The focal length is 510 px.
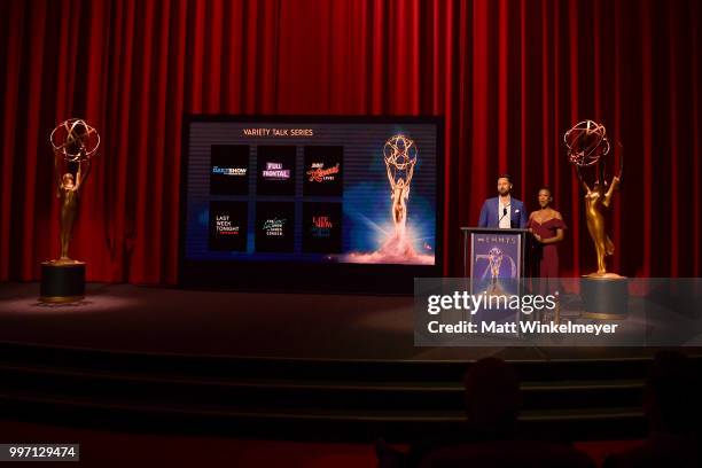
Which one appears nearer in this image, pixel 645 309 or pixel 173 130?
pixel 645 309

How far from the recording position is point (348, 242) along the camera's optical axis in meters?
6.35

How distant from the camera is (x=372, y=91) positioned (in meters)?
7.01

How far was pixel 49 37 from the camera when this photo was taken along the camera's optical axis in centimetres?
736

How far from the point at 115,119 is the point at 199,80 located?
4.34ft

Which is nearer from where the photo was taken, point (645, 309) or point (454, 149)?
point (645, 309)

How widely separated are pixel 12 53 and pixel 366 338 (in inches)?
268

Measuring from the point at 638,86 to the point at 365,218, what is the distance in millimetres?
4036

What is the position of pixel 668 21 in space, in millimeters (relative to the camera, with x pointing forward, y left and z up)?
(6742, -4156, 2788)

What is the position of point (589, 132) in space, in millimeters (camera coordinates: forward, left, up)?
(5207, -2409, 1027)

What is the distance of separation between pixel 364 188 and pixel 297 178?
847mm

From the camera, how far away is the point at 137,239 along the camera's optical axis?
717 centimetres

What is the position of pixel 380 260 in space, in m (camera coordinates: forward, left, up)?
(6.31, -0.36, -0.33)

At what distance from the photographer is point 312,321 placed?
4695mm

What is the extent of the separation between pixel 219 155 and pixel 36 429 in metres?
4.05

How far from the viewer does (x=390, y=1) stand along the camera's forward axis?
7.04m

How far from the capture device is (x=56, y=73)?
7.37 m

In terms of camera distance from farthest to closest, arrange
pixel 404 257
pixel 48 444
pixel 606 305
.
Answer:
pixel 404 257, pixel 606 305, pixel 48 444

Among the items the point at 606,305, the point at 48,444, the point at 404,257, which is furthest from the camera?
the point at 404,257

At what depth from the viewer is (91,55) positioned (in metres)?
7.24

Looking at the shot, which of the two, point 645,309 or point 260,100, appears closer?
point 645,309

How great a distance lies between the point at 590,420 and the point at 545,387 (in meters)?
0.31

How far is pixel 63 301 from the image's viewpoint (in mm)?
5309
